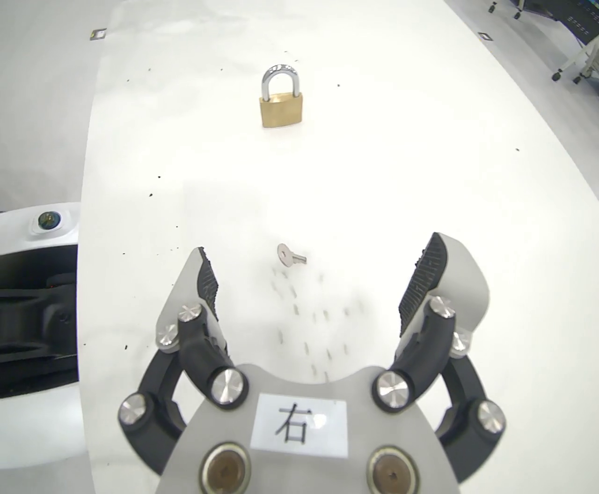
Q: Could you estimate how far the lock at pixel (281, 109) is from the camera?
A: 9.0in.
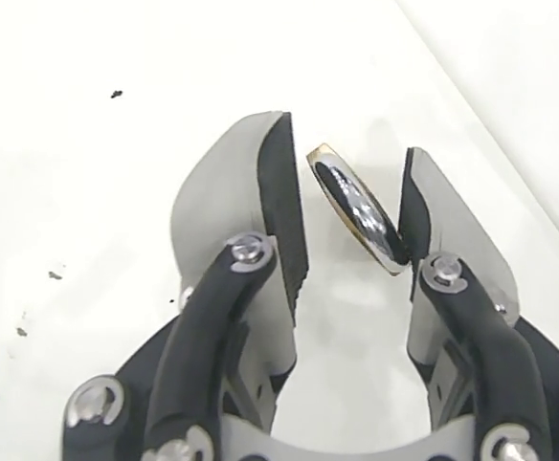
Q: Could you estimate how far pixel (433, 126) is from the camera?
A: 6.3in.
